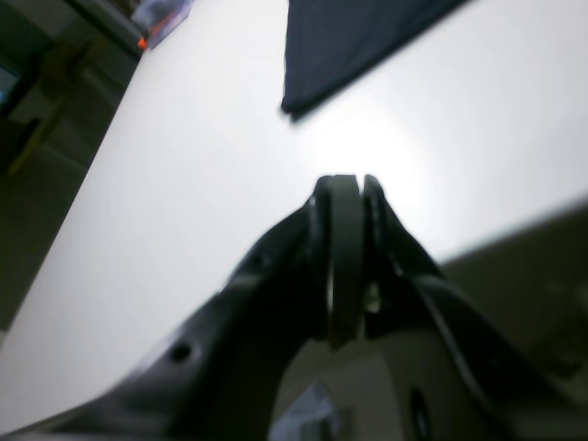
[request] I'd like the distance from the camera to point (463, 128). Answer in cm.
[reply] About 19.6 cm.
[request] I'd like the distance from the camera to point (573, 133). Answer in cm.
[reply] About 15.2 cm.
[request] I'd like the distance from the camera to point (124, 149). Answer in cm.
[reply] About 67.9 cm.
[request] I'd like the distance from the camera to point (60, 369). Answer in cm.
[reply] About 39.0 cm.
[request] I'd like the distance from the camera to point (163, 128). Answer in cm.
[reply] About 58.4 cm.
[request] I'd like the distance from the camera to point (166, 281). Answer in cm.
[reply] About 33.6 cm.
